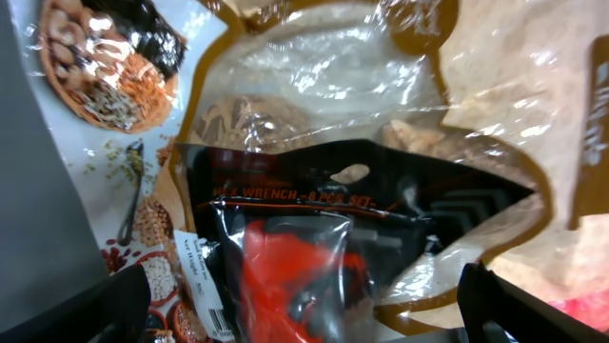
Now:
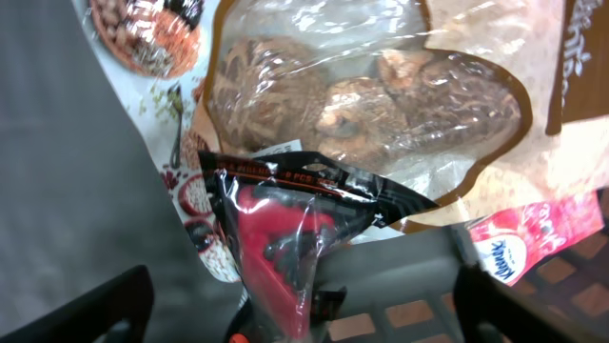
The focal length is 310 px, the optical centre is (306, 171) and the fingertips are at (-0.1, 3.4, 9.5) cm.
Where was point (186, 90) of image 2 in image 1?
[151, 150]
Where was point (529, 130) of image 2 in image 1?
[549, 223]
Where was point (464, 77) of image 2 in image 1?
[480, 159]
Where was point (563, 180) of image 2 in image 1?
[579, 277]
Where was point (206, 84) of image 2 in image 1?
[176, 145]
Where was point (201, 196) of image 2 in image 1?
[154, 280]
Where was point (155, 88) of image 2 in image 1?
[112, 142]
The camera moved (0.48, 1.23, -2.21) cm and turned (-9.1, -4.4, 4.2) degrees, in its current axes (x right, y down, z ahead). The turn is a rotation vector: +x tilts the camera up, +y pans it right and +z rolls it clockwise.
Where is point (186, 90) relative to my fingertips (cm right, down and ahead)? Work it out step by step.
In image 1: (151, 150)
Lens distortion: small
With the camera's turn undone = (151, 150) rotated by (9.1, 4.4, -4.2) degrees = (174, 112)
Shift in y = 112 - 90 = 22 px
Pixels from centre = 112 - 171 = -59 px
Depth = (focal length × move down - pixels from centre × move ahead) / shift = (310 × 1.23 - (-59) × (-2.21)) / 22 = (381.3 - 130.39) / 22 = 250.91 / 22 = 11.4 cm
Right of the camera = (x - centre x) × depth / focal length = (186 - 306) × 11.4 / 310 = -4.4 cm
Down from the camera = (y - centre y) × depth / focal length = (90 - 171) × 11.4 / 310 = -3.0 cm
Offset = (right, down, depth) - fingertips = (-4.4, -3.0, 11.4) - (-0.1, 3.4, 9.5) = (-4.3, -6.4, 1.9) cm
Between the fingers? no
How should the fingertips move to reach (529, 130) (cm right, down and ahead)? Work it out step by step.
In image 1: (549, 223)
Lens distortion: small
With the camera's turn undone = (549, 223) rotated by (9.1, 4.4, -4.2) degrees = (589, 155)
Shift in x = 589 - 529 = 60 px
Pixels from centre = 589 - 306 = 283 px
Depth = (focal length × move right - pixels from centre × move ahead) / shift = (310 × 0.48 - 283 × (-2.21)) / 60 = (148.8 - (-625.43)) / 60 = 774.23 / 60 = 12.9 cm
Right of the camera ≈ 9.4 cm
Down from the camera ≈ -1.8 cm
Offset = (right, down, depth) - fingertips = (9.4, -1.8, 12.9) - (-0.1, 3.4, 9.5) = (9.5, -5.2, 3.4) cm
Between the fingers? no
